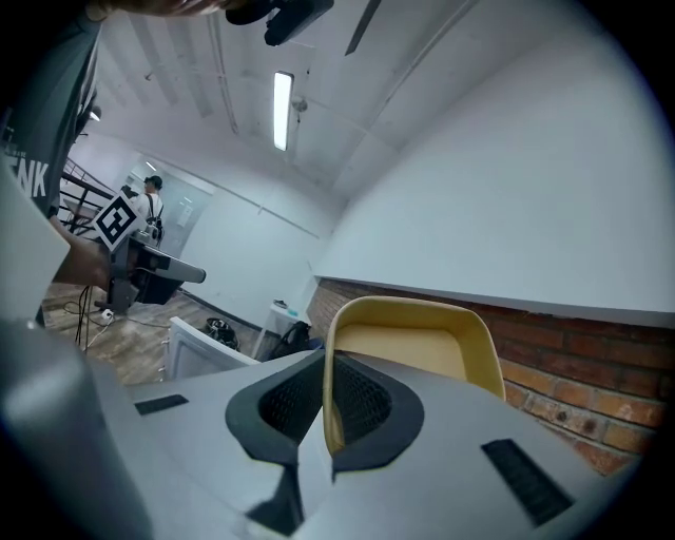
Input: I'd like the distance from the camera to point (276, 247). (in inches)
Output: 108.2in
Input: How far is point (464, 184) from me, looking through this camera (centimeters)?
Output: 55.6cm
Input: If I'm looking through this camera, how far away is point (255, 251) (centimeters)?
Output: 264.4cm
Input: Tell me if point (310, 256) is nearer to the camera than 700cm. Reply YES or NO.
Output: YES
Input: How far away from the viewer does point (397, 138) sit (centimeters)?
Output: 148.0cm
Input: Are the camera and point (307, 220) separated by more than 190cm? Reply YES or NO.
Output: YES
